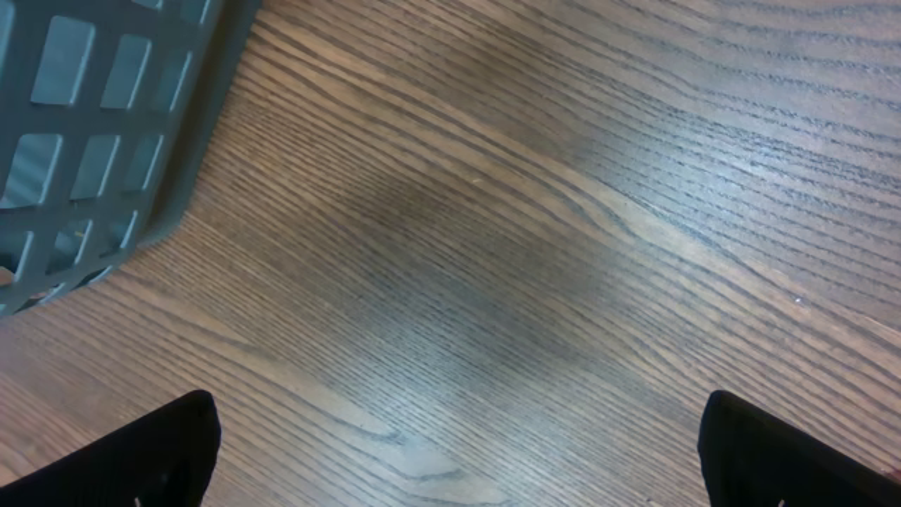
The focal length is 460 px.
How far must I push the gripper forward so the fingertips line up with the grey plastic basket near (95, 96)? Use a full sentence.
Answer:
The axial distance from the jaws to the grey plastic basket near (95, 96) is 0.086 metres.
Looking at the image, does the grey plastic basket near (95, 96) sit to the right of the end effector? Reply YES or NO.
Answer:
NO.
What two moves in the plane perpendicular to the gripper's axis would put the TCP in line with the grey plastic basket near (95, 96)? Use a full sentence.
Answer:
To center the grey plastic basket near (95, 96) on the tool axis, the gripper moves 0.118 metres to the left and 0.054 metres up.
